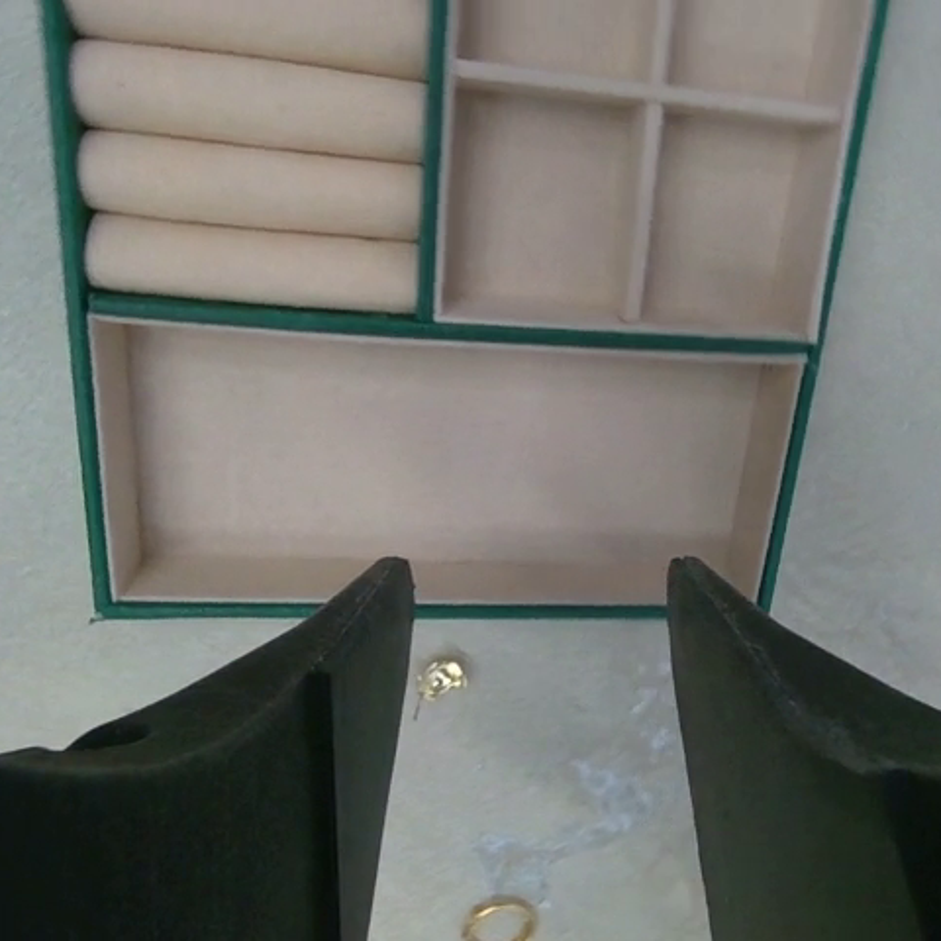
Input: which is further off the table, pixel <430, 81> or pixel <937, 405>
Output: pixel <430, 81>
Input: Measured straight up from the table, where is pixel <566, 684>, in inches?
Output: 0.0 inches
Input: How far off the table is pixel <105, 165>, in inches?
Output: 0.8 inches
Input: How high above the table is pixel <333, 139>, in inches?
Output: 0.8 inches
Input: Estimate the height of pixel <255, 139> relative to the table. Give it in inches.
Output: 0.7 inches
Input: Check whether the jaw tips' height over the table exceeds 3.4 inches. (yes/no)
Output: no
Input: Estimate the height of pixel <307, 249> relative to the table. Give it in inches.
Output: 0.7 inches
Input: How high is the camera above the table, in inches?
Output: 7.7 inches
